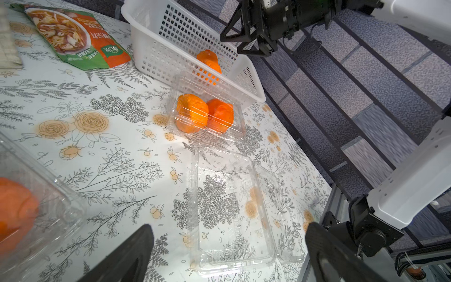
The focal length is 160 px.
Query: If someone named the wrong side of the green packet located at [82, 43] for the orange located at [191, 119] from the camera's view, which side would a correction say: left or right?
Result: right
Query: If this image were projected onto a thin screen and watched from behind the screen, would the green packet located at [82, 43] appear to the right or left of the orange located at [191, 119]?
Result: right
